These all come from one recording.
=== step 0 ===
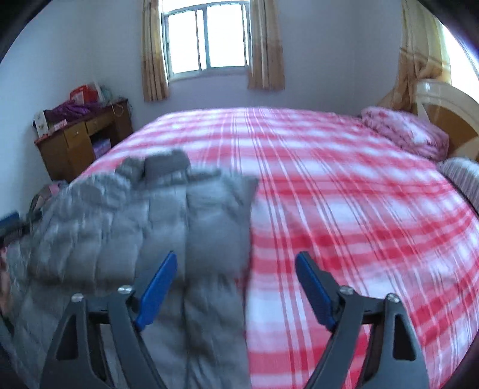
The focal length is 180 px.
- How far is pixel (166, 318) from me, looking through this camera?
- The camera is 17 centimetres from pixel (166, 318).
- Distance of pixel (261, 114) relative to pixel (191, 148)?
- ~62 centimetres
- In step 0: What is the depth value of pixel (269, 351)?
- The depth is 14 centimetres.
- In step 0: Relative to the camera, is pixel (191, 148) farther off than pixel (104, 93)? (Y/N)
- N
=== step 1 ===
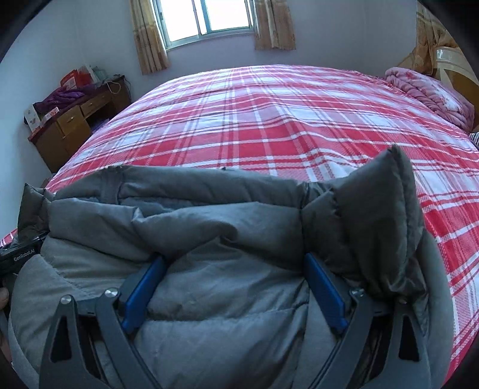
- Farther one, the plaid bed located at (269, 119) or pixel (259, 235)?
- The more distant is the plaid bed located at (269, 119).
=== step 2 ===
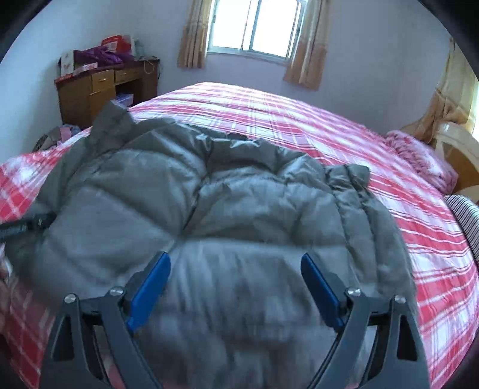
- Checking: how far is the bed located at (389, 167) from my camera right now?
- It's about 51 centimetres away.
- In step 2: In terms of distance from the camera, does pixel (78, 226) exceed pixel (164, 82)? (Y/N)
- N
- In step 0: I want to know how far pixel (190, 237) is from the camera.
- Close to 24 centimetres.
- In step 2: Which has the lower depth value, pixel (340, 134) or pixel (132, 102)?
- pixel (340, 134)
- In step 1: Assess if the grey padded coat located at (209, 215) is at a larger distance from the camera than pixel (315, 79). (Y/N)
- N
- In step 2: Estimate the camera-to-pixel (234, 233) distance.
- It's 14 centimetres away.
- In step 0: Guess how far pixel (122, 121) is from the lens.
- That's 172 centimetres.
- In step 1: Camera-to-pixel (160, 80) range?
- Close to 154 centimetres.
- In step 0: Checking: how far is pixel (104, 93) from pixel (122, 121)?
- About 53 centimetres apart.
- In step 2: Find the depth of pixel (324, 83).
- Roughly 152 centimetres.
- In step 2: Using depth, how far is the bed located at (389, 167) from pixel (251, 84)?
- About 175 centimetres.
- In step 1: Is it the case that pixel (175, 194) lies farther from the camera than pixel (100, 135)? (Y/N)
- N
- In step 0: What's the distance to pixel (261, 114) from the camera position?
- That's 98 centimetres.
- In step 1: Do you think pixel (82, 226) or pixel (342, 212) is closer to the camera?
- That would be pixel (342, 212).
